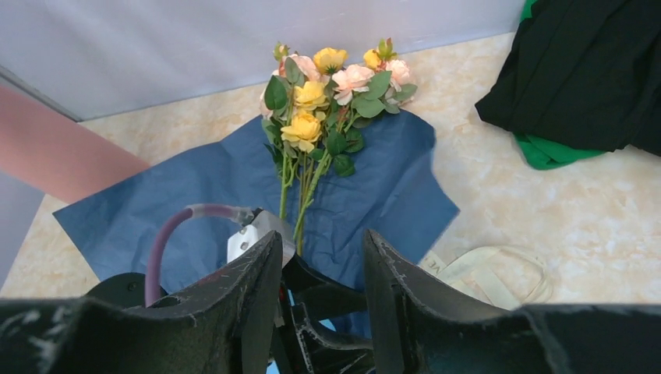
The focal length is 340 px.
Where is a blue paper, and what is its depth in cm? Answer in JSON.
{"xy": [391, 200], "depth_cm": 48.0}
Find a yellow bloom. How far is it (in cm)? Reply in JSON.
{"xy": [302, 132], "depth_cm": 50.2}
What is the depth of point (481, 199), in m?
0.44
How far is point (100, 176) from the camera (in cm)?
49.8
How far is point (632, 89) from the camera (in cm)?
37.3
